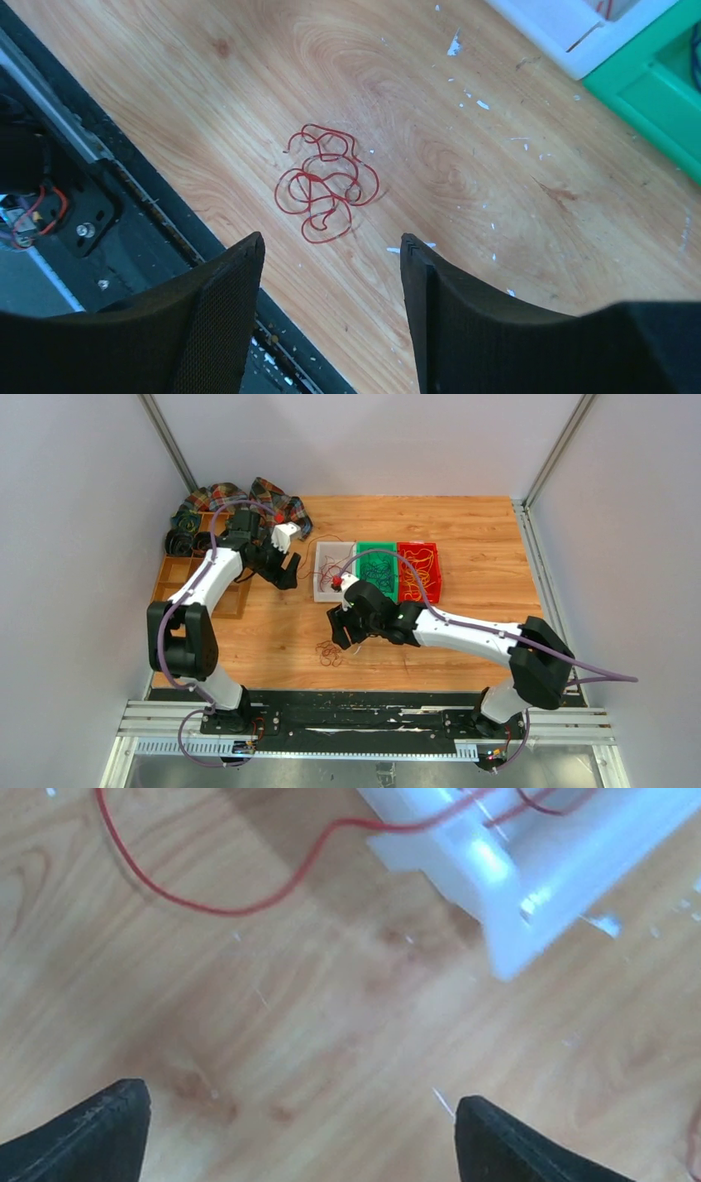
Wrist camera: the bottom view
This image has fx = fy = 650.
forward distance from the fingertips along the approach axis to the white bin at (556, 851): 3.4 in.
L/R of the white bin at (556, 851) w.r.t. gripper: Right.
